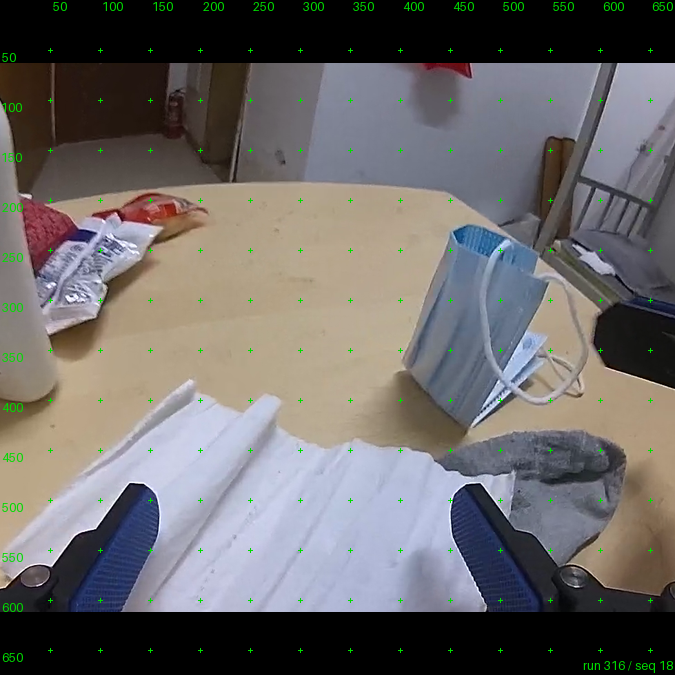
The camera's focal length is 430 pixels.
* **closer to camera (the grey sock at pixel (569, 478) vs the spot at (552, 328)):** The grey sock at pixel (569, 478)
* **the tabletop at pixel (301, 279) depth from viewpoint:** 287 millimetres
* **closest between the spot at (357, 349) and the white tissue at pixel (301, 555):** The white tissue at pixel (301, 555)
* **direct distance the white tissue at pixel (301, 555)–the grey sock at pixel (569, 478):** 138 millimetres
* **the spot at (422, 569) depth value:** 120 millimetres
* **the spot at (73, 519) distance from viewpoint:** 119 millimetres
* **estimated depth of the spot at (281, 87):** 1571 millimetres
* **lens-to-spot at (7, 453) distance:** 136 millimetres
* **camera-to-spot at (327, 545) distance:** 132 millimetres
